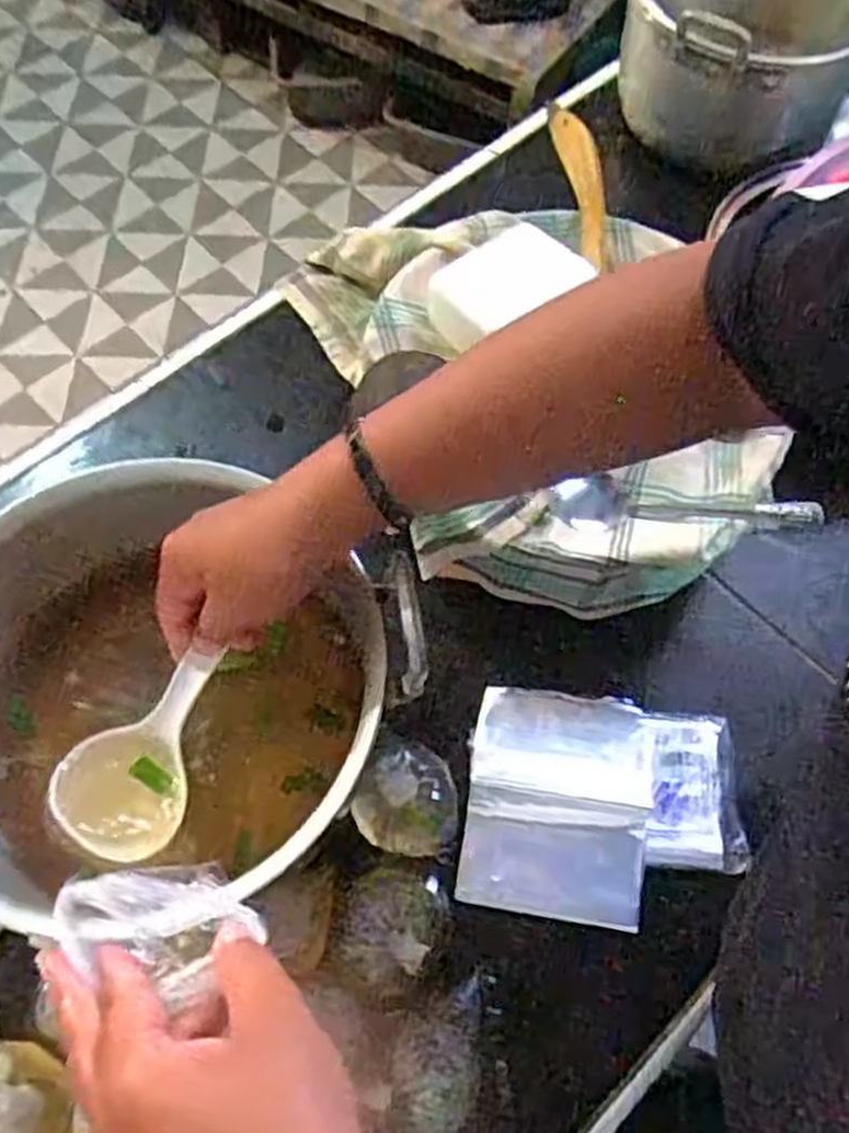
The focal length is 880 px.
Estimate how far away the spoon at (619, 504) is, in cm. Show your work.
Edge pixels: (550, 497), (819, 505)
Real span across the line of sight ≈ 17.7 cm
Span in the image = √((819 − 550)² + (505 − 497)²) = 269 px
Distance = focal length × real span ÷ span in the image = 880 × 17.7 ÷ 269 = 57.9 cm
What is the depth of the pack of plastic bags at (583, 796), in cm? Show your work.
Edge pixels: (459, 850), (750, 852)
Real span across the line of sight ≈ 19.3 cm
Span in the image = √((750 − 459)² + (852 − 850)²) = 291 px
Distance = focal length × real span ÷ span in the image = 880 × 19.3 ÷ 291 = 58.4 cm
